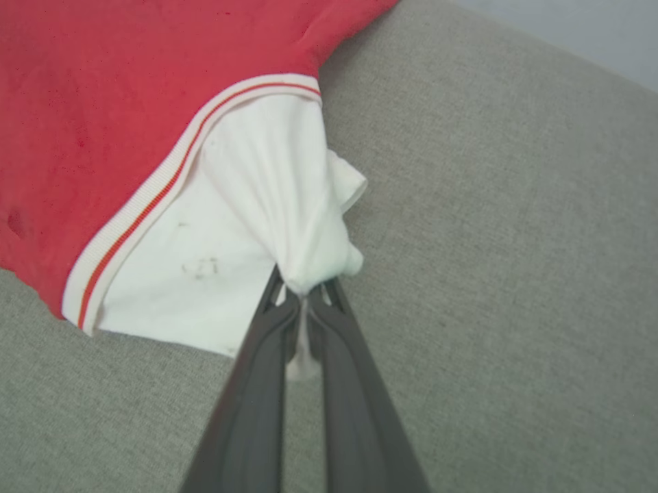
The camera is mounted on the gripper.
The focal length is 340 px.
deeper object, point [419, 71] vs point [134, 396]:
Point [419, 71].
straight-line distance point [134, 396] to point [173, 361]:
2.4cm.
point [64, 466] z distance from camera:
13.8cm.
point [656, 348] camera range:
19.1cm.
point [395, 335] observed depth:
17.2cm.
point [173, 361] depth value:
15.5cm.
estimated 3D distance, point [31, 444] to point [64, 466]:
2.0cm.
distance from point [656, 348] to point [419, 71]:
22.0cm.
